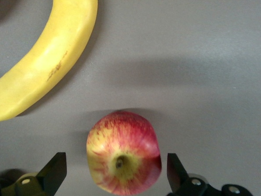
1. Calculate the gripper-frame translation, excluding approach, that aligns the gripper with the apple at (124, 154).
right 0.3 inches, up 0.7 inches
